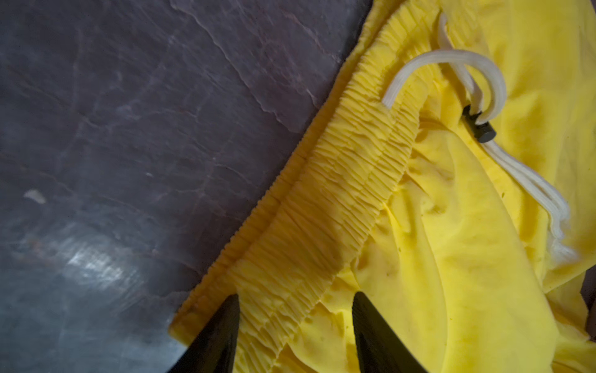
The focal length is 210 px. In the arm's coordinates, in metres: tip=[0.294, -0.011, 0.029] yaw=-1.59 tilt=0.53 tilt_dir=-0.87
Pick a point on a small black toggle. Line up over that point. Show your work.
Small black toggle: at (482, 129)
Where the gripper would land: (294, 306)
Offset right in the image ≈ 0.112 m
Offset up in the image ≈ 0.077 m
Image right, in the arm's axes = (cos(yaw), sin(yaw)) = (cos(-1.59), sin(-1.59)) = (-0.019, -1.000)
Image up, in the arm's axes = (-sin(yaw), cos(yaw)) = (1.000, -0.019)
Move = offset right × image right + offset up × image up = 0.112 × (-0.019, -1.000) + 0.077 × (1.000, -0.019) = (0.075, -0.113) m
Goal = tip + move = (0.294, -0.011) + (0.075, -0.113) = (0.369, -0.124) m
Length of the move = √(0.075² + (-0.113)²) = 0.136 m
Lined up to begin with (within 0.02 m)? 0.136 ≥ 0.02, so no
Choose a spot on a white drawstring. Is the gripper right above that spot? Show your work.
White drawstring: at (444, 54)
Where the gripper would land: (294, 306)
Offset right in the image ≈ 0.076 m
Offset up in the image ≈ 0.108 m
Image right, in the arm's axes = (cos(yaw), sin(yaw)) = (cos(-1.59), sin(-1.59)) = (-0.019, -1.000)
Image up, in the arm's axes = (-sin(yaw), cos(yaw)) = (1.000, -0.019)
Move = offset right × image right + offset up × image up = 0.076 × (-0.019, -1.000) + 0.108 × (1.000, -0.019) = (0.107, -0.078) m
Goal = tip + move = (0.294, -0.011) + (0.107, -0.078) = (0.401, -0.089) m
Length of the move = √(0.107² + (-0.078)²) = 0.132 m
Lined up (within 0.02 m)? 0.132 ≥ 0.02, so no
